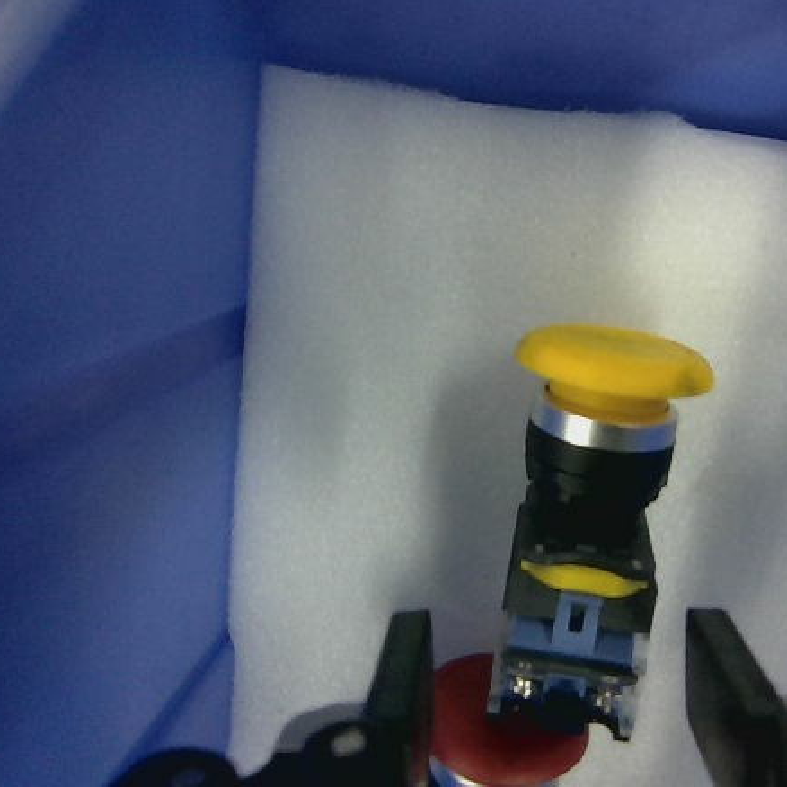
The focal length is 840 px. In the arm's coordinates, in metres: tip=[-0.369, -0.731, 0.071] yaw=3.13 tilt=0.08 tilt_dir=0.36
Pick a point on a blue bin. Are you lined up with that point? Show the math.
Blue bin: pixel (87, 126)
Where the gripper would land: (557, 655)
Offset right in the picture: about -0.068 m
Offset up in the picture: about 0.097 m
Picture right, in the arm's axes = (cos(yaw), sin(yaw)) = (cos(3.13), sin(3.13)) = (-1.000, 0.012)
Picture up, in the arm's axes = (-sin(yaw), cos(yaw)) = (-0.012, -1.000)
Move = offset right * picture right + offset up * picture up = -0.068 * (-1.000, 0.012) + 0.097 * (-0.012, -1.000) = (0.067, -0.098) m
Goal = tip + move = (-0.369, -0.731) + (0.067, -0.098) = (-0.302, -0.829) m
Distance to move = sqrt(0.067^2 + (-0.098)^2) = 0.119 m
Lined up (within 0.02 m)? 0.119 >= 0.02, so no
